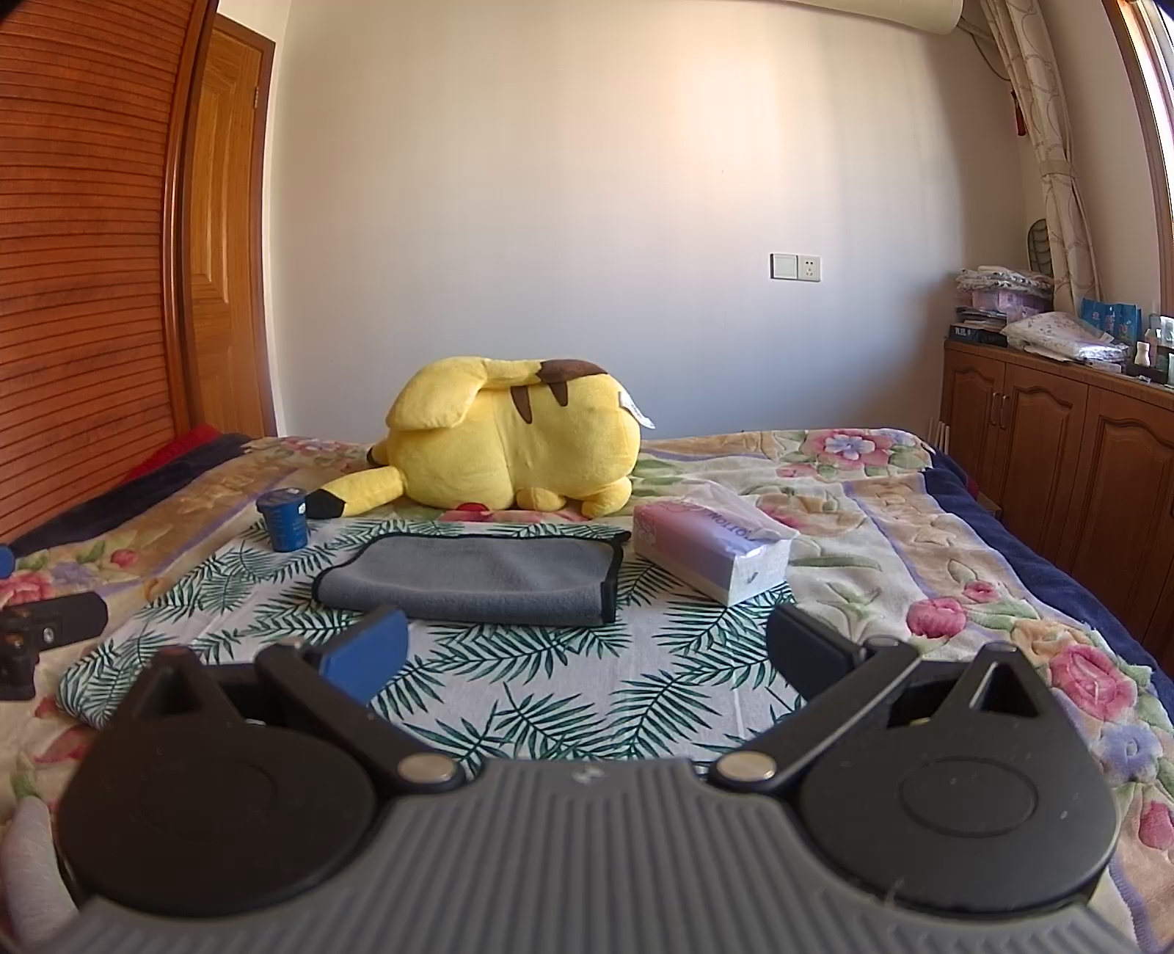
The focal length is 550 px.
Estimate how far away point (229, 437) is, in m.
0.942
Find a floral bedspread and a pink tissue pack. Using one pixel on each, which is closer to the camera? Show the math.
Floral bedspread: pixel (878, 558), depth ≈ 57.9 cm
Pink tissue pack: pixel (723, 548), depth ≈ 47.2 cm
Comparison: 47.2 < 57.9
Answer: pink tissue pack
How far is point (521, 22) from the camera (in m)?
1.344
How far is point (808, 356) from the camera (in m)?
1.619
